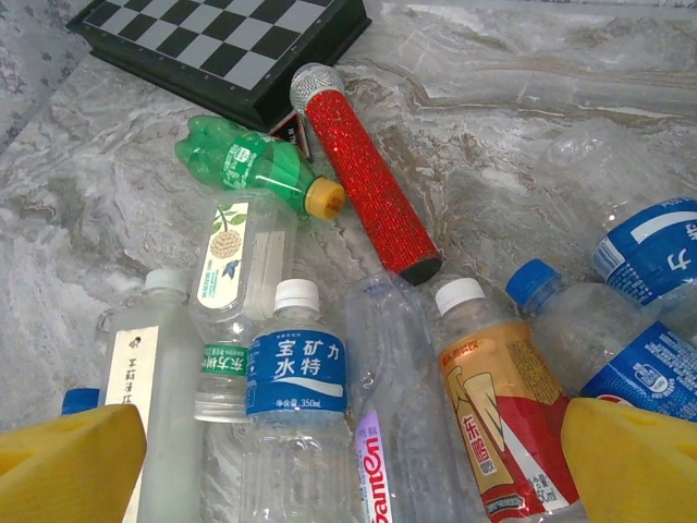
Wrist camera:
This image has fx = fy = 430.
The camera's distance to the plastic bottles near (294, 371) comes out to 24.3 centimeters.
The camera's distance to the orange-labelled bottle near (490, 403) comes out to 21.6 centimeters.
The camera's distance to the spot at pixel (408, 222) comes out to 29.9 centimeters.
The camera's distance to the spot at pixel (279, 451) comes out to 23.1 centimeters.
The camera's distance to the spot at pixel (63, 424) comes out to 8.0 centimeters.
